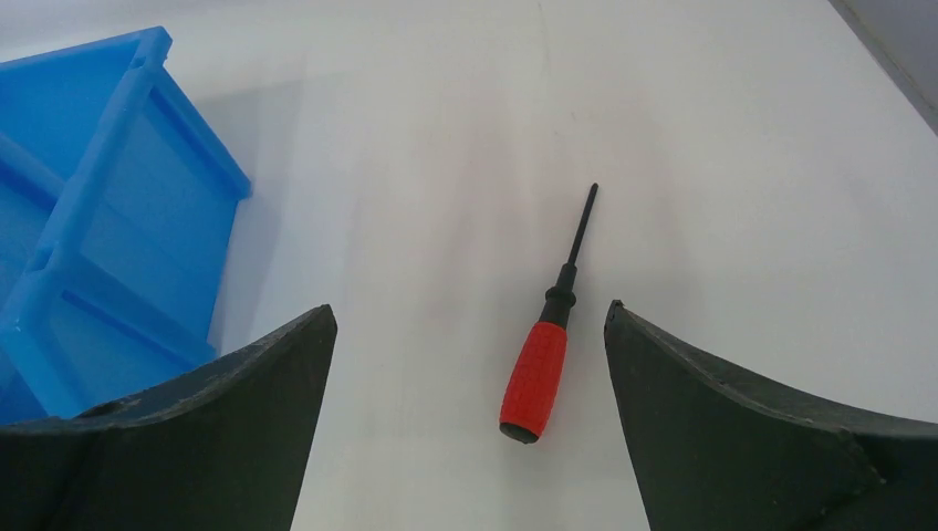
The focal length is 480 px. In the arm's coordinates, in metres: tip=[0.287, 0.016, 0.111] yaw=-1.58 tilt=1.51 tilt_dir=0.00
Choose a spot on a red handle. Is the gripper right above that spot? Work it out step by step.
Red handle: at (537, 382)
Where the gripper would land: (501, 406)
Offset right in the image ≈ 0.017 m
Offset up in the image ≈ 0.010 m
Image right, in the arm's axes = (cos(yaw), sin(yaw)) = (cos(-1.58), sin(-1.58)) = (-0.009, -1.000)
Image up, in the arm's axes = (-sin(yaw), cos(yaw)) = (1.000, -0.009)
Move = offset right × image right + offset up × image up = 0.017 × (-0.009, -1.000) + 0.010 × (1.000, -0.009) = (0.010, -0.017) m
Goal = tip + move = (0.287, 0.016) + (0.010, -0.017) = (0.297, -0.001) m
Distance to move = √(0.010² + (-0.017)²) = 0.01972 m
Lined up (within 0.02 m)? 0.01972 < 0.02, so yes
